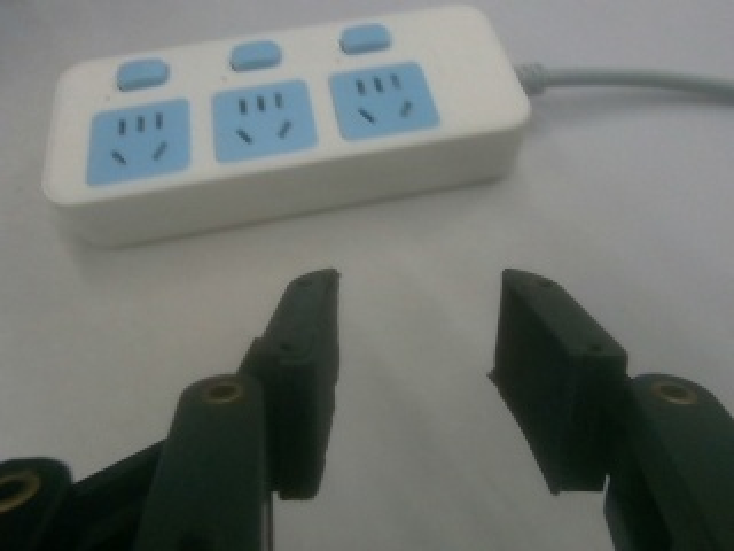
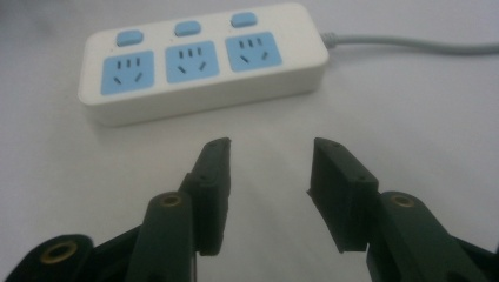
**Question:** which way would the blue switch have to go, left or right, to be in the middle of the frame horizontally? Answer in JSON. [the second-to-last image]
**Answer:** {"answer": "right"}

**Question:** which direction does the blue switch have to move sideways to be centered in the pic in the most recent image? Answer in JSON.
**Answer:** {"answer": "right"}

